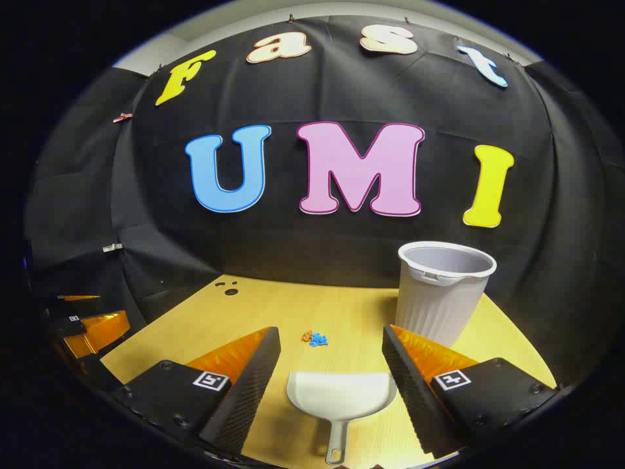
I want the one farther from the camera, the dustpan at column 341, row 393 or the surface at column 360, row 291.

surface at column 360, row 291

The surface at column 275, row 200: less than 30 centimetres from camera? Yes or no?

no

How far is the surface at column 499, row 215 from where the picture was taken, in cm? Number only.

48.5

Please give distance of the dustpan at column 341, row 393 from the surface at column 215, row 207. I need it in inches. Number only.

28.0

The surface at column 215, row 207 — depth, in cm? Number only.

67.7

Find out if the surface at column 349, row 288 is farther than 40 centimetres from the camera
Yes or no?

yes

